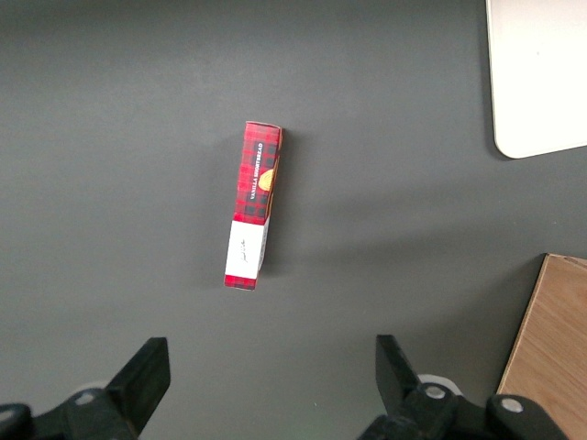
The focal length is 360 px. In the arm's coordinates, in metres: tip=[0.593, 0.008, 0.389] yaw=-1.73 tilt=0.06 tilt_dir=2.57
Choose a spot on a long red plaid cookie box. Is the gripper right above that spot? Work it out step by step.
Long red plaid cookie box: at (261, 144)
Spot straight below the gripper: (292, 203)
Gap right in the image: about -0.031 m
Gap up in the image: about 0.087 m
Image right, in the arm's axes = (cos(yaw), sin(yaw)) = (cos(-1.73), sin(-1.73)) = (-0.159, -0.987)
Image up, in the arm's axes = (-sin(yaw), cos(yaw)) = (0.987, -0.159)
Move = gap right * image right + gap up * image up = -0.031 * (-0.159, -0.987) + 0.087 * (0.987, -0.159) = (0.091, 0.017) m
Target = tip + move = (0.593, 0.008) + (0.091, 0.017) = (0.684, 0.025) m
Distance to move = sqrt(0.091^2 + 0.017^2) = 0.093 m
Lined up (within 0.02 m)? 0.093 >= 0.02, so no
